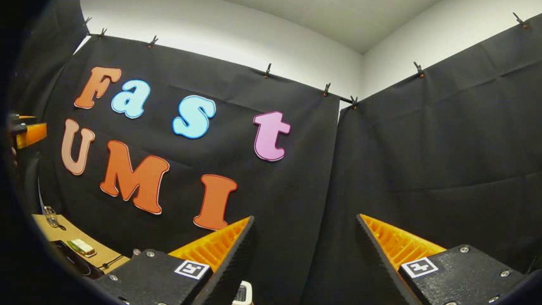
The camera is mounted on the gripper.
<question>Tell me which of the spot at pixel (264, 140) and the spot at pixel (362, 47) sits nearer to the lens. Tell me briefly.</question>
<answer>The spot at pixel (264, 140) is nearer.</answer>
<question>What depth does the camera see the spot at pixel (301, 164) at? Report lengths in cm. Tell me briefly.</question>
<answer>I'd estimate 103.8 centimetres.</answer>
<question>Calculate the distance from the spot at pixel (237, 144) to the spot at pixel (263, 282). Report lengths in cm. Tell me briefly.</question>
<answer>That's roughly 80.1 centimetres.</answer>
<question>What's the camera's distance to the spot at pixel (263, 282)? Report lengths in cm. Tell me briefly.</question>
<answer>That's 85.1 centimetres.</answer>
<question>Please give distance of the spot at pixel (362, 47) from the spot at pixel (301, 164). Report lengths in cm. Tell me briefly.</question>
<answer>I get 217.6 centimetres.</answer>
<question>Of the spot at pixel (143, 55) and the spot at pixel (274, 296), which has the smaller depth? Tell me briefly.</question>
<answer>The spot at pixel (274, 296) is closer to the camera.</answer>
